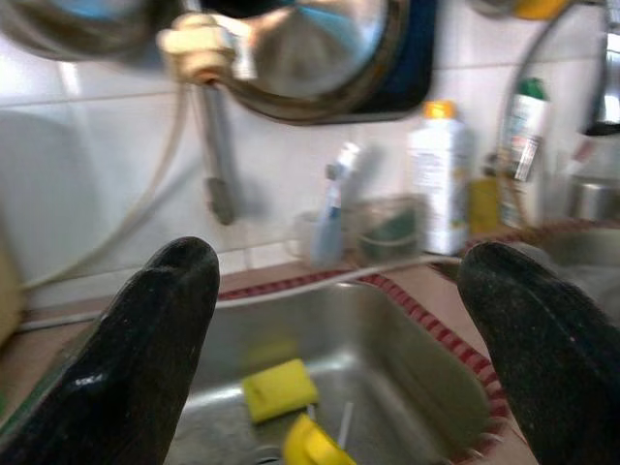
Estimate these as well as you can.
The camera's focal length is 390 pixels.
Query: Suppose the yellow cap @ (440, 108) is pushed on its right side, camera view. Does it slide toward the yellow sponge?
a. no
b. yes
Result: b. yes
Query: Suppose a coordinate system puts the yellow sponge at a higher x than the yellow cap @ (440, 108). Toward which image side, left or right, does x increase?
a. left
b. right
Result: a. left
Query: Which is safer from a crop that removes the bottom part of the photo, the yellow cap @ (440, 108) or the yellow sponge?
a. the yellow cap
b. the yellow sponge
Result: a. the yellow cap
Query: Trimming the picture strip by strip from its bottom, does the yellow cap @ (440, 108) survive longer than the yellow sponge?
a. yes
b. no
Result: a. yes
